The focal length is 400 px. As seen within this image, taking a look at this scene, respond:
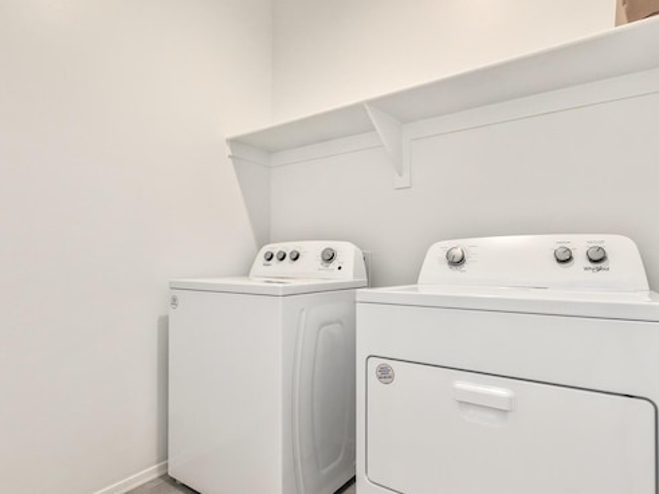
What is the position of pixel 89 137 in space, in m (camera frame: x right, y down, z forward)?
(-0.89, -0.41, 1.41)

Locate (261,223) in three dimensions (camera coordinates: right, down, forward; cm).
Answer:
(-39, -13, 220)

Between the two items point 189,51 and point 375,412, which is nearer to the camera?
point 375,412

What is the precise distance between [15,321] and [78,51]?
97 centimetres

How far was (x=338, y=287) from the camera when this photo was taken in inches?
60.9

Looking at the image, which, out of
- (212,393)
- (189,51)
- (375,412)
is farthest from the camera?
(189,51)

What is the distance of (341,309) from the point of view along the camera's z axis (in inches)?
61.4

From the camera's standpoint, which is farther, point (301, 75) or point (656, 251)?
point (301, 75)

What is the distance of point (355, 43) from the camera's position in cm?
202

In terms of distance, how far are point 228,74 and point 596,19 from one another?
154cm

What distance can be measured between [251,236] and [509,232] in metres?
1.23

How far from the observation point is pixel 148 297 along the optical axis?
62.7 inches

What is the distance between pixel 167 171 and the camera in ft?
5.53

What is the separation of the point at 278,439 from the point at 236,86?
5.57 feet

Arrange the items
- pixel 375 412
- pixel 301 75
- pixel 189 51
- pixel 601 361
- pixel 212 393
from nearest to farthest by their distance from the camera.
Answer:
1. pixel 601 361
2. pixel 375 412
3. pixel 212 393
4. pixel 189 51
5. pixel 301 75

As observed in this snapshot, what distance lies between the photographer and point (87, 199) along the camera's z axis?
141 cm

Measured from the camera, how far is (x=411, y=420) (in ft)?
3.54

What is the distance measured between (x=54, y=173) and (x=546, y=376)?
5.17 ft

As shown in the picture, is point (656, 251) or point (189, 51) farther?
point (189, 51)

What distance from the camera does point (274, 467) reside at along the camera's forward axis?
1278 millimetres

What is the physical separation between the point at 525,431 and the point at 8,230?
5.09 ft

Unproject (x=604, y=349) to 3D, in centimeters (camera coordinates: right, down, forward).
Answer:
(56, 21, 88)

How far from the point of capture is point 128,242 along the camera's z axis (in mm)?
1524
